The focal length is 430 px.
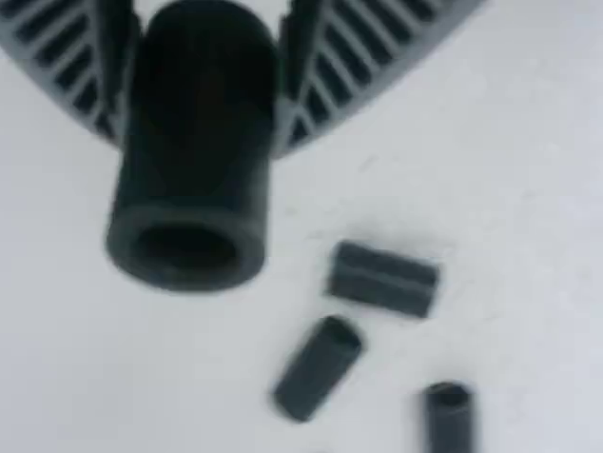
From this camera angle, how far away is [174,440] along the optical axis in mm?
232

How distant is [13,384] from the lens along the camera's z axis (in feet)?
0.79

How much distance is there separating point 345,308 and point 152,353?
0.12m

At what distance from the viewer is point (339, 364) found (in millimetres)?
235

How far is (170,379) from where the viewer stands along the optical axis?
0.806 feet

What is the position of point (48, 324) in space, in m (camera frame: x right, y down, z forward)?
(-0.150, 0.058, 0.256)

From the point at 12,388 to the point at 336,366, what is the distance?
18.1 centimetres

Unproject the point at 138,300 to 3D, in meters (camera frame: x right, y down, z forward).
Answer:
(-0.100, 0.045, 0.265)

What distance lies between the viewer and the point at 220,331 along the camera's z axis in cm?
25.8

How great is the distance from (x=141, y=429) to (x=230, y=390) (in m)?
0.05

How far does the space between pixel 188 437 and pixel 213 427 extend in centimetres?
1.3

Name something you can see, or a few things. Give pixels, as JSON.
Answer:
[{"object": "black sleeve", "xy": [191, 160]}]

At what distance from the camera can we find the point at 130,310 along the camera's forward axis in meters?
0.26

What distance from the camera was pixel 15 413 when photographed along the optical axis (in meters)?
0.23

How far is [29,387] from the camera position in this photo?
24.0cm
